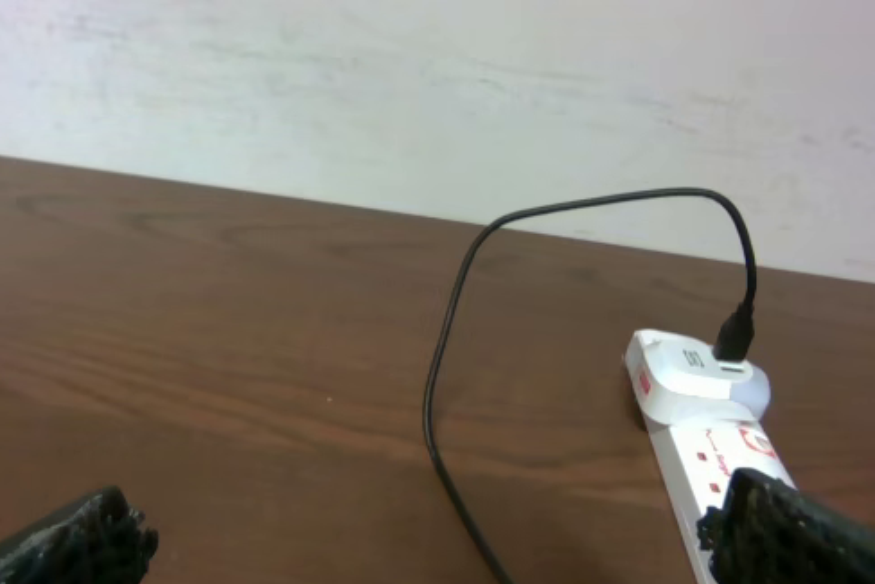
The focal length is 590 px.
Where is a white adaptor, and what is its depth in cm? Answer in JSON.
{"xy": [703, 396], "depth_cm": 33.5}
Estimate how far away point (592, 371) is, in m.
0.409
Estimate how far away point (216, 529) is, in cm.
27.7
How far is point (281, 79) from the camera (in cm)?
56.8
